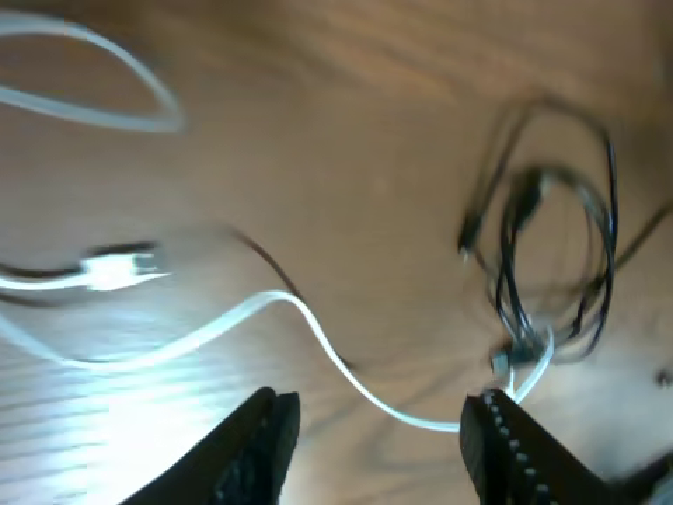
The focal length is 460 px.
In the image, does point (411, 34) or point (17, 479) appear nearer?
point (17, 479)

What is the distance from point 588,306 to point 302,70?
31.0cm

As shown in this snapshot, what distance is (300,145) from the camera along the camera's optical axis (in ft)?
0.761

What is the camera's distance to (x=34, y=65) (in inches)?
7.05

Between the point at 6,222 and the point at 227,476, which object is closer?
the point at 227,476

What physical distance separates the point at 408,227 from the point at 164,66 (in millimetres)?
151

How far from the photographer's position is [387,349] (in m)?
0.283

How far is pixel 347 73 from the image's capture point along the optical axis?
0.236 meters

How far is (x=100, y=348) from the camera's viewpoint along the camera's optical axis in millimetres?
209

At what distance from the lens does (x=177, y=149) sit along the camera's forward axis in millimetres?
207

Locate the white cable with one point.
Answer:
(330, 349)

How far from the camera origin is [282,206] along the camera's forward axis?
0.766 feet

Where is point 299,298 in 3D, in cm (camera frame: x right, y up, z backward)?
(-1.9, -2.5, -24.8)

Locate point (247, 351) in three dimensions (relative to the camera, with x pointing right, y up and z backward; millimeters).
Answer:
(-45, -51, -240)

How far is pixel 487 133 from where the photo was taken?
287mm

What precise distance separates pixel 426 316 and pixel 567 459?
0.233m

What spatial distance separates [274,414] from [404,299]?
198 mm

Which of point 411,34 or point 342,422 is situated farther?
point 342,422
